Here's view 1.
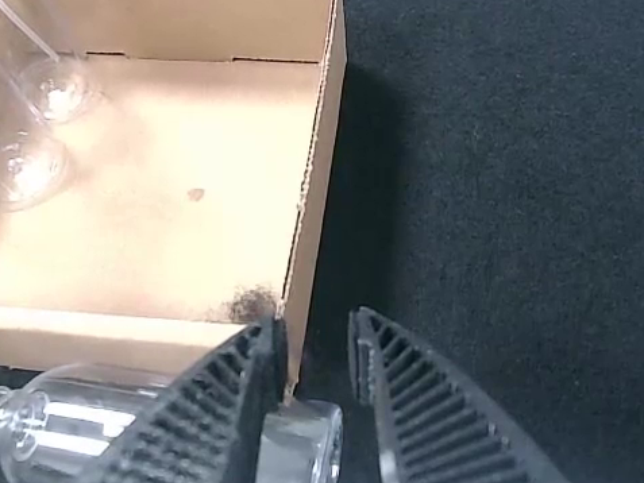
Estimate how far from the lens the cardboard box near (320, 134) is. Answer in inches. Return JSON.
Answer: {"result_in": 8.0}
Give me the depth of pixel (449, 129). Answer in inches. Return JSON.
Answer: {"result_in": 9.6}
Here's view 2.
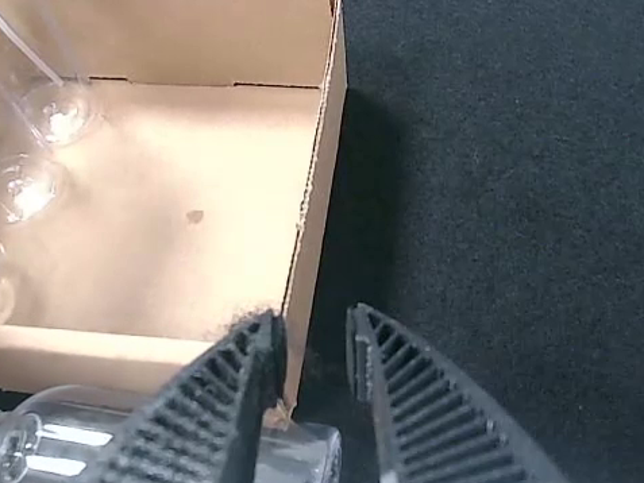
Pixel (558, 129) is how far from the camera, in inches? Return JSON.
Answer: {"result_in": 9.7}
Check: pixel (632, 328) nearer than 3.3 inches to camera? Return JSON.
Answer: {"result": false}
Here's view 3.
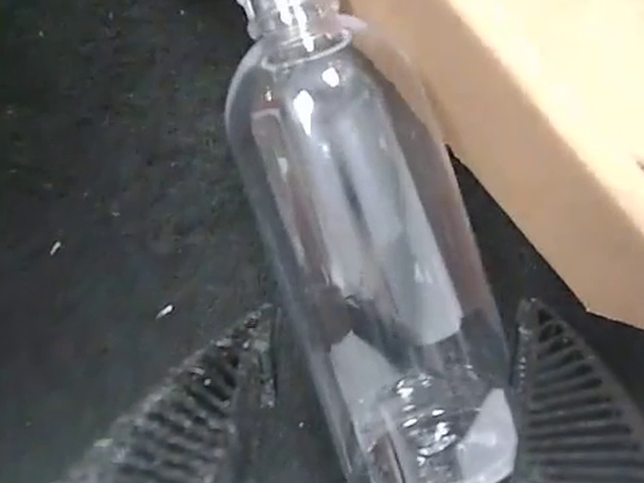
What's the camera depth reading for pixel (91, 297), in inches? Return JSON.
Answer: {"result_in": 5.7}
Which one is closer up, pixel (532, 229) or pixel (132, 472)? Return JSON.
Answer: {"result": "pixel (132, 472)"}
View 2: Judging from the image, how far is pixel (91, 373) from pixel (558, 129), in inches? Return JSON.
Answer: {"result_in": 7.7}
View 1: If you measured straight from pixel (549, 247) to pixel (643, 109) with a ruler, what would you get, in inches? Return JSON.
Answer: {"result_in": 2.9}
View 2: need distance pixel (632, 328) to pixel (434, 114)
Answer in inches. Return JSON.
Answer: {"result_in": 4.5}
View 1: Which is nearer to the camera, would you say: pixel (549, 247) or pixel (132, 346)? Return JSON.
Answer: {"result": "pixel (132, 346)"}
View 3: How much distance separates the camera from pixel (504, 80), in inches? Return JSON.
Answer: {"result_in": 3.8}
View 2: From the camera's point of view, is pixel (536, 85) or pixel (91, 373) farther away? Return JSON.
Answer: {"result": "pixel (536, 85)"}
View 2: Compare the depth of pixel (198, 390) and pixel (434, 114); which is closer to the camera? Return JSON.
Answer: {"result": "pixel (198, 390)"}
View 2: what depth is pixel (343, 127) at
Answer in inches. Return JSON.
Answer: {"result_in": 10.2}
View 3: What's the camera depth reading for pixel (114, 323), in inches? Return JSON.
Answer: {"result_in": 5.7}
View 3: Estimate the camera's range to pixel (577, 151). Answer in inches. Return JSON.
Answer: {"result_in": 3.7}
